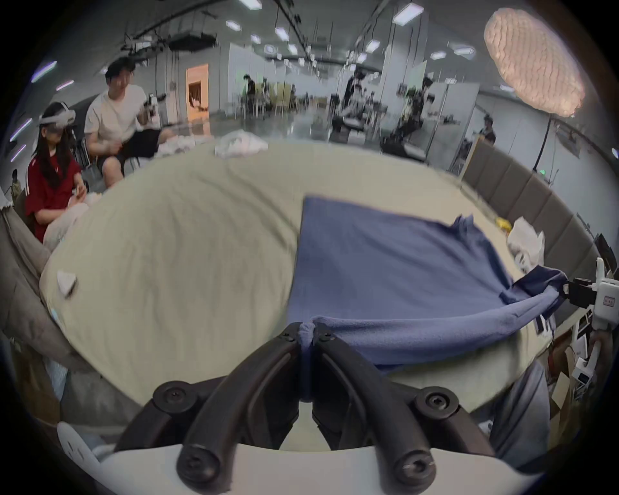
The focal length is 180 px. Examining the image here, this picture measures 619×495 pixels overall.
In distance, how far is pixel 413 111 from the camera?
1.843 m

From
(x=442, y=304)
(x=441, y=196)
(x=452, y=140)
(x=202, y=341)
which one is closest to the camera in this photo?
(x=202, y=341)

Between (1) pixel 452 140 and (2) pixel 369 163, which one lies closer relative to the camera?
(2) pixel 369 163

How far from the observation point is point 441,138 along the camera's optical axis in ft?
7.361

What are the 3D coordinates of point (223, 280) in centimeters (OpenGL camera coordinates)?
(-13.4, -5.1, -26.3)

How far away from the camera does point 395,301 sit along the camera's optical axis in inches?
10.51

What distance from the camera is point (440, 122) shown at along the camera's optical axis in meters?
1.688

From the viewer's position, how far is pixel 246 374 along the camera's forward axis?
0.192 ft

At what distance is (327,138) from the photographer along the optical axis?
9.658ft

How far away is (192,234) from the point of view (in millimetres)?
323

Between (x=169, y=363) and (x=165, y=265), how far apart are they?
175 millimetres

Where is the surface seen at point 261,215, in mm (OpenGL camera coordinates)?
(-104, 70, -380)

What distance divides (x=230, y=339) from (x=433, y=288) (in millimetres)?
352

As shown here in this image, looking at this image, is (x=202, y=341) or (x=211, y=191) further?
(x=211, y=191)

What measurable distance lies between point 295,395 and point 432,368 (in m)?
0.232

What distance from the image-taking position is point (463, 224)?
1.389ft

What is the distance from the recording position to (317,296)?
0.263 meters

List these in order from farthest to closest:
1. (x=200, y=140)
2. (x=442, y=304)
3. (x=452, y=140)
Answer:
(x=452, y=140), (x=200, y=140), (x=442, y=304)

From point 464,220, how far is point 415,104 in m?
2.550

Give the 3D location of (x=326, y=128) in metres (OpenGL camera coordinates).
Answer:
(0.386, 2.806, -3.670)

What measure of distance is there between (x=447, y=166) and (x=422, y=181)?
2.416m

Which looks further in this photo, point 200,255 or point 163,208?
point 163,208

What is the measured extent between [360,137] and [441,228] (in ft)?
10.560
